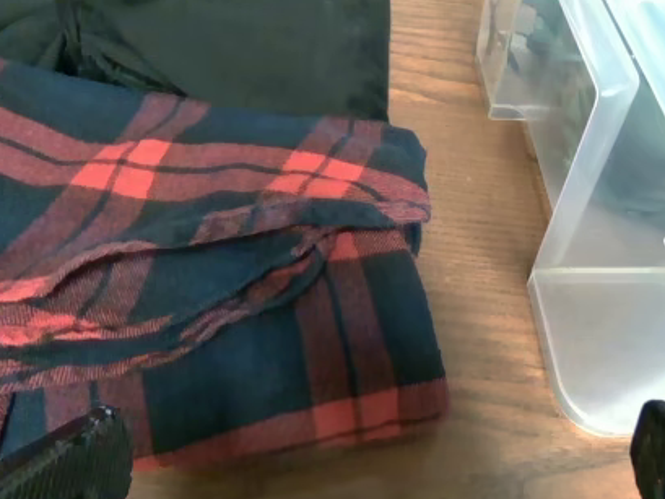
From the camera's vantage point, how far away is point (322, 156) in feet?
0.71

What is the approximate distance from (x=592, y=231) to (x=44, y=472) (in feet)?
0.58

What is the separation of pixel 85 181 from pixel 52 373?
0.08m

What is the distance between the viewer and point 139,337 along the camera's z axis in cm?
17.6

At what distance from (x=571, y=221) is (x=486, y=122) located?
0.12 meters

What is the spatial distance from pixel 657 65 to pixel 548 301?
12.2 centimetres

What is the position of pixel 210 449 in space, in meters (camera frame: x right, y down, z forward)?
(-0.039, 0.064, 0.172)

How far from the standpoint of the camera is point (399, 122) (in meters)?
0.28

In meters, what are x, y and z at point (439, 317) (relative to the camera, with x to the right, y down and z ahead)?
(0.046, 0.029, 0.221)

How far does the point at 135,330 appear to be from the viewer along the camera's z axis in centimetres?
17.6

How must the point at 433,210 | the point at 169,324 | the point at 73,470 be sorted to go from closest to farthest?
the point at 73,470 → the point at 169,324 → the point at 433,210

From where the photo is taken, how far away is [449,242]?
24.2cm

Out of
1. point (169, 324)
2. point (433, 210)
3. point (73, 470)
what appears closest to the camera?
point (73, 470)

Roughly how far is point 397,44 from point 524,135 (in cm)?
9.9

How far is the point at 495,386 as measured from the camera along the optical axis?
20.5 cm

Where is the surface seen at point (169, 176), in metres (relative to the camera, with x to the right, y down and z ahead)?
(-0.063, -0.029, 0.211)

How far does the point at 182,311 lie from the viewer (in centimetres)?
17.9

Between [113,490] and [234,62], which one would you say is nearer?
[113,490]

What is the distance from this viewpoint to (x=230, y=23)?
0.26 metres

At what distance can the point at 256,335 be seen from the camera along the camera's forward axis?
0.601 feet

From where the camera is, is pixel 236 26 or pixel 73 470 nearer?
pixel 73 470

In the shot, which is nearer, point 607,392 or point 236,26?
point 607,392

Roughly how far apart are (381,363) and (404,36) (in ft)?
0.74
